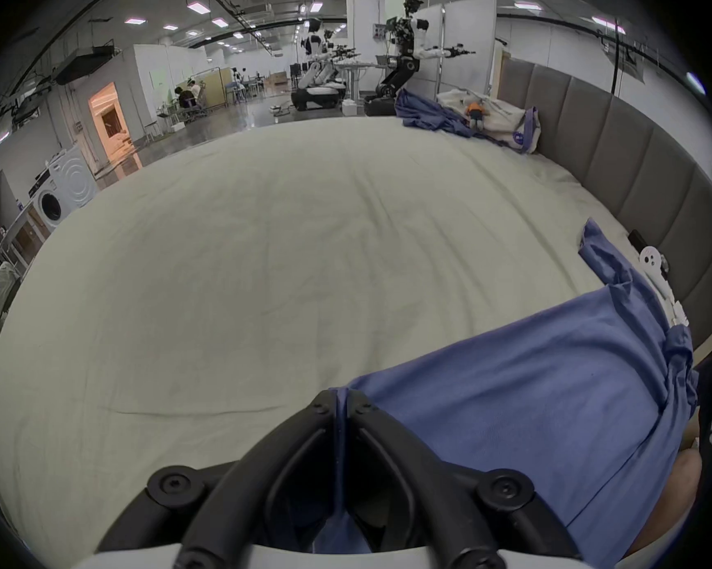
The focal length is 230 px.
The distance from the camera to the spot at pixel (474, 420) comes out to 0.116 m.
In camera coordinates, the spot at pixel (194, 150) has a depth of 0.510 m.
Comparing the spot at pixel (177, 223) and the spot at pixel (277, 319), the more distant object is the spot at pixel (177, 223).
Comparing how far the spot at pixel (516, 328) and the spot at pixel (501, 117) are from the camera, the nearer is the spot at pixel (516, 328).
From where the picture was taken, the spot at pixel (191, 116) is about 3.776 m away.
